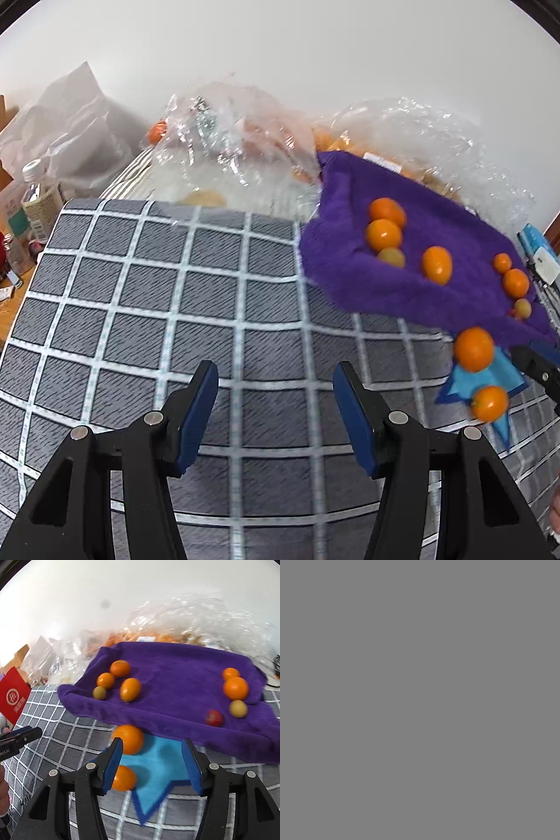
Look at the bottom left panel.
Please report the distance between the lens and the surface at (183, 807). (in m) Number only. -> 0.10
Depth of the surface at (117, 672) from the viewer? (in m) Number only. -> 0.26
Tell me the distance from the viewpoint to the purple towel at pixel (171, 680). (in m) Number only. -> 0.24
What distance is the blue star mat at pixel (160, 767) from the camera at? (in m) Number only. -> 0.15
